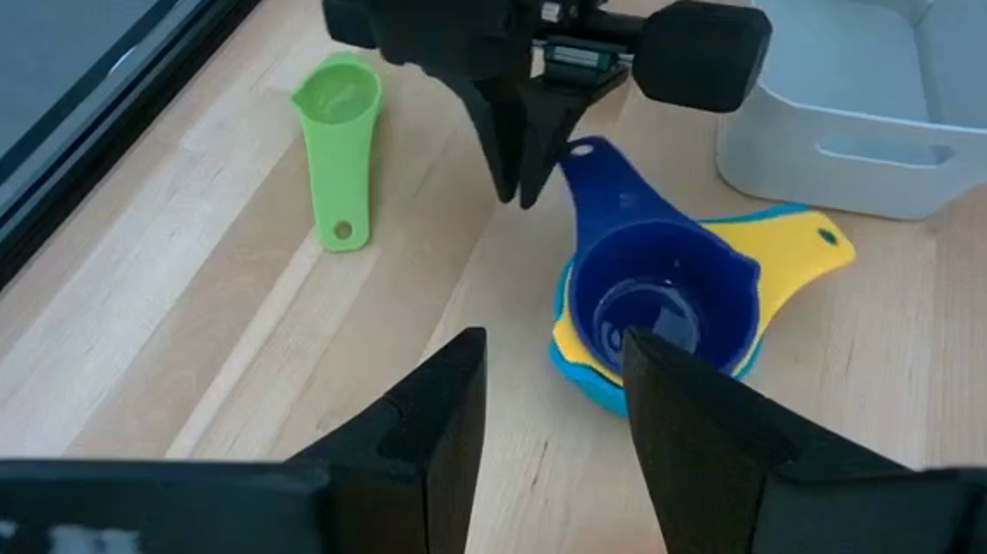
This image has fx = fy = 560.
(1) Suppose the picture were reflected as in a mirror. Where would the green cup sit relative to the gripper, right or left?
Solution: Right
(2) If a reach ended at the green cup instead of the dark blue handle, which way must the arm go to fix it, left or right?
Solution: Right
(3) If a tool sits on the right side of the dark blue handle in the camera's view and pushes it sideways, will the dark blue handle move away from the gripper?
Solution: No
